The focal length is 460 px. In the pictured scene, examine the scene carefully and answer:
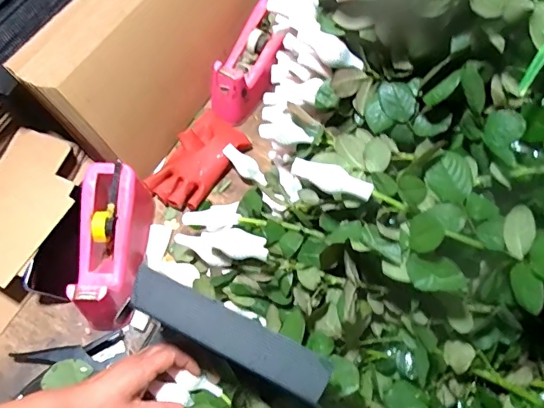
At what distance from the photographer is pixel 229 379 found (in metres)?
0.59

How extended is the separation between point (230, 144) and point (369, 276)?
0.974 feet

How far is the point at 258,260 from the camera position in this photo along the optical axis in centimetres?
56.0

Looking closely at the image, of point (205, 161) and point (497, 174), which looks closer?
point (497, 174)

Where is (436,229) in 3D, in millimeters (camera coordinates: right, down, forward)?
(158, 24, 445)

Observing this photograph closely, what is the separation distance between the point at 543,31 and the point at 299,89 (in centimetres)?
26.6

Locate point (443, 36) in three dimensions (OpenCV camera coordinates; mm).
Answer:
(170, -165, 456)

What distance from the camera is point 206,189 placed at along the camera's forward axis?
711 mm

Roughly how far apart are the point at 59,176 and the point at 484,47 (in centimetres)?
54.9

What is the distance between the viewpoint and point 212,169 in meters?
0.71

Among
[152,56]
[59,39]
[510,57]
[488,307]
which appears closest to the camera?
[510,57]

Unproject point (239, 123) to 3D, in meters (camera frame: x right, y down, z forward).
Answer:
(-0.054, -0.135, 0.777)

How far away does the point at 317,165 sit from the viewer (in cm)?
49.0

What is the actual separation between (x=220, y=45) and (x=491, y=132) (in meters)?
0.45

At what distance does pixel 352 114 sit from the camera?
55.8cm

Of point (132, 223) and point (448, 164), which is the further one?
point (132, 223)

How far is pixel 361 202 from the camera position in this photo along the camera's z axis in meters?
0.50

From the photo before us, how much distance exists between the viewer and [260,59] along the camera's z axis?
73.2 cm

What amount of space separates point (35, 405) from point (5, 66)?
394 mm

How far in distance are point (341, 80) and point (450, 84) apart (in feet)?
0.38

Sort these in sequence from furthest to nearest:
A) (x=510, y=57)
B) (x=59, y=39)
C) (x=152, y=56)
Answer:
1. (x=152, y=56)
2. (x=59, y=39)
3. (x=510, y=57)

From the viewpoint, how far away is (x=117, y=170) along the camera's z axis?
62.2cm
